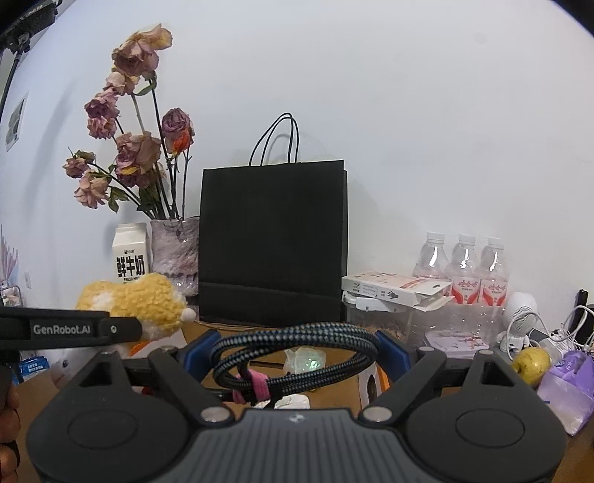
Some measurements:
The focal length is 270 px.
I want to know how far the spot at pixel (153,294) is from the camera. Measure in inches. Roughly is fine. Answer in JSON.
=> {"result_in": 8}
Find the distance between the spot at pixel (351,82) and the camera. Measure in inches. Roughly is fine. Answer in JSON.
=> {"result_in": 18}
What is the depth value of the spot at pixel (176,155)? Measure in inches. Roughly is fine. Answer in JSON.
=> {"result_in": 13}
Give the 3D distance separating the spot at pixel (176,155) and the spot at pixel (201,136). Measure in inches. Roughly is fine. Answer in JSON.
=> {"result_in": 11}
Measure the spot at pixel (351,82) to the spot at pixel (372,191), straight line. Measure in inches. Roughly is fine. Answer in JSON.
=> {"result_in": 9}
